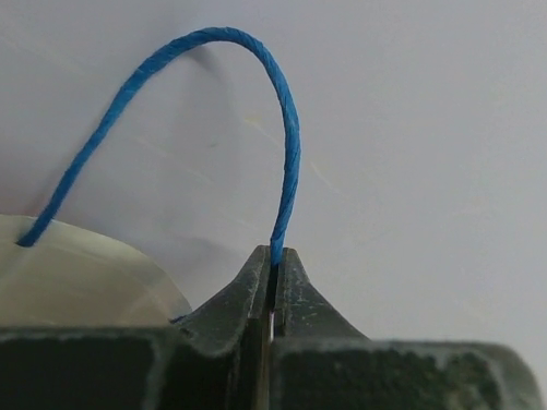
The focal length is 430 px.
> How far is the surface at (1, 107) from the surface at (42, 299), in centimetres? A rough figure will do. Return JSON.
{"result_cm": 8}
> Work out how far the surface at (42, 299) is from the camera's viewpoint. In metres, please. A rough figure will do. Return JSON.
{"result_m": 0.17}
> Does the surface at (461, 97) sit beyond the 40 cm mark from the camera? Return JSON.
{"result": false}
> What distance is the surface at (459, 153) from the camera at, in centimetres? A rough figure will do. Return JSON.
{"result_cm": 16}
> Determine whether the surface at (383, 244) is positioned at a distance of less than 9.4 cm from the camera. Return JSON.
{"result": false}
